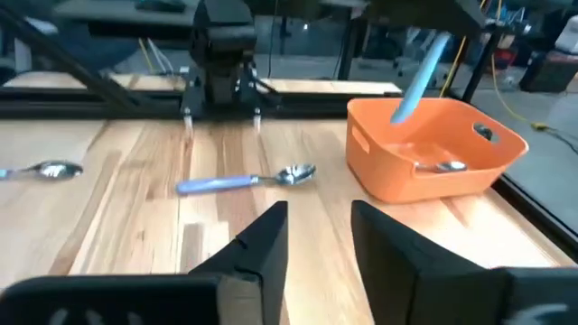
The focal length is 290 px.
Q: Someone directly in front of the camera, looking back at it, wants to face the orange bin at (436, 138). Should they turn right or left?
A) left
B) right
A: A) left
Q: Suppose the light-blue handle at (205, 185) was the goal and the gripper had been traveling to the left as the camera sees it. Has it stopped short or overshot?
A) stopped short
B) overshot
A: A) stopped short
